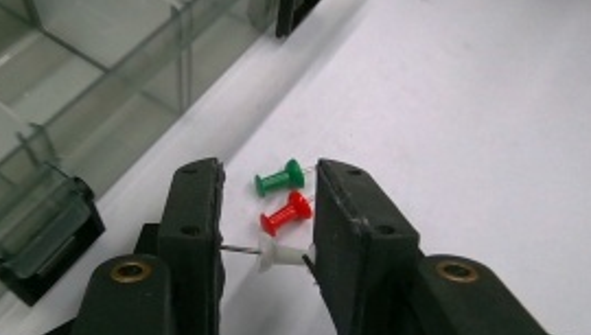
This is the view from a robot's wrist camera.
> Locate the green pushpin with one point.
279,176
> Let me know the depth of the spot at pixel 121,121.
Close to 5 in.
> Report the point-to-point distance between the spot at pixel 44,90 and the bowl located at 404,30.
I can't spot any bowl.
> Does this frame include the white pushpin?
Yes.
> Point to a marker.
I can't tell, because I don't see any marker.
